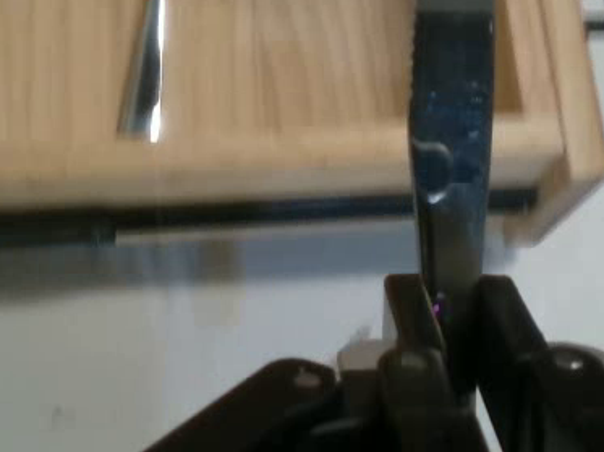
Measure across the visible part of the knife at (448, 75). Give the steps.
Physical size ≈ 1.4 cm
Endpoints: (412, 74), (493, 78)
Size in the image = sqrt((493 - 412)^2 + (78 - 74)^2) = 81 px
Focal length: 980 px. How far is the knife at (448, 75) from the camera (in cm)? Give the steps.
Depth = focal length * physical size / size in the image = 980 * 1.4 / 81 = 16.9 cm
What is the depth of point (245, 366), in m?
0.451
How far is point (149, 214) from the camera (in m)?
0.428
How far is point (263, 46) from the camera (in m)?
0.507
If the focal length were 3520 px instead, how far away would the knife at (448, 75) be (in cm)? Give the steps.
Depth = focal length * physical size / size in the image = 3520 * 1.4 / 81 = 60.8 cm
